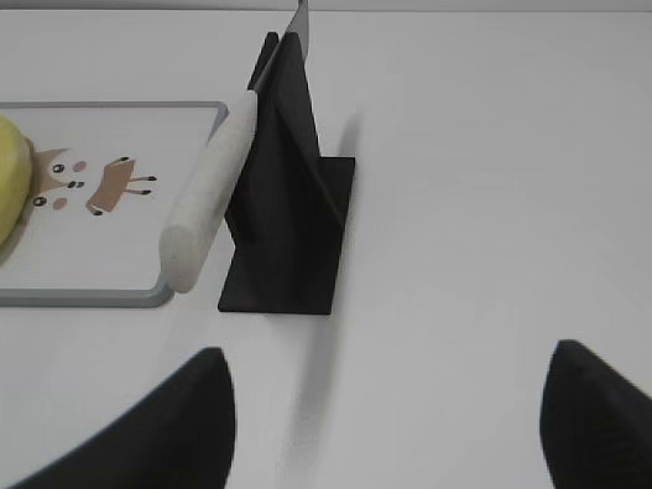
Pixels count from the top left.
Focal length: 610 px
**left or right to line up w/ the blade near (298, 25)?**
Left.

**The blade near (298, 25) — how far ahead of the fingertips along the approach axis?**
384 mm.

